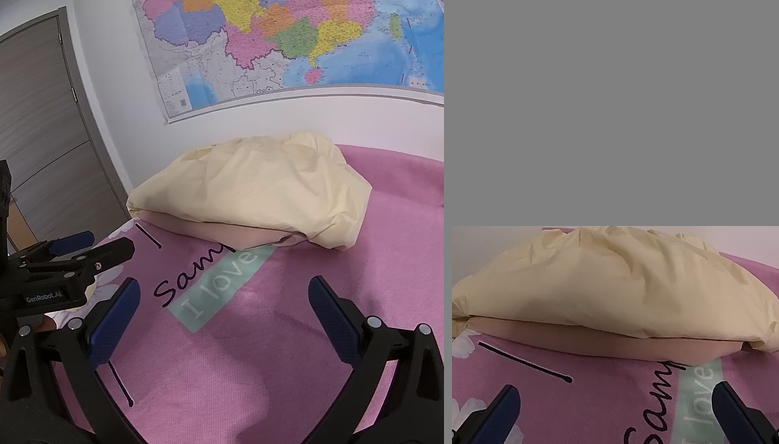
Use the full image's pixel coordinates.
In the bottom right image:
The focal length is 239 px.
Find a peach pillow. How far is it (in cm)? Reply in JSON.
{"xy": [653, 347], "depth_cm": 23.5}
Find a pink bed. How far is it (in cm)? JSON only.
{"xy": [599, 401], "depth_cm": 20.5}
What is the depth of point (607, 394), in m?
0.212
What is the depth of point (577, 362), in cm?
23.9
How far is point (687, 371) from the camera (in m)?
0.238
